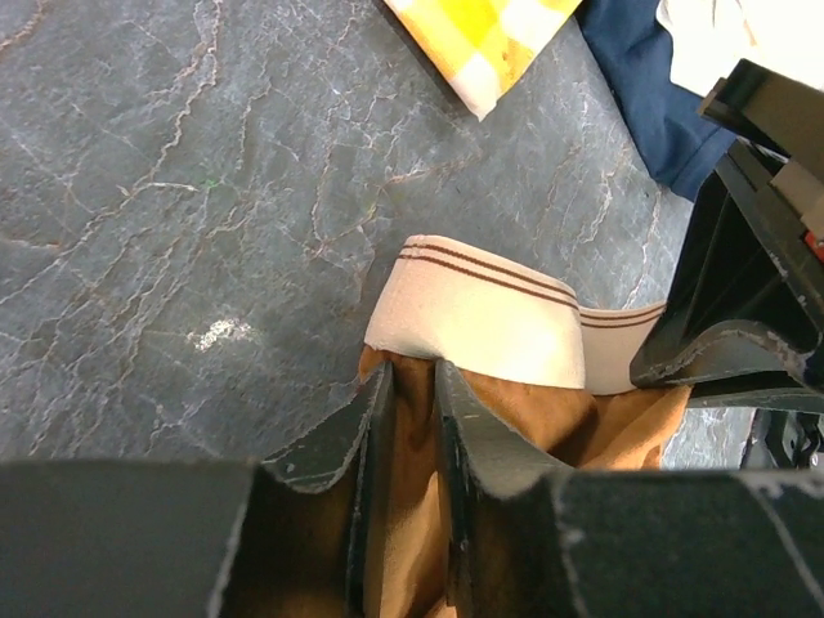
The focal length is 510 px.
**What's the approach-axis offset to the navy cloth @ (679, 144) from the fingertips? No need to be exact.**
roughly 15 cm

**Would lining up on the navy cloth @ (679, 144) mean heading right?**
yes

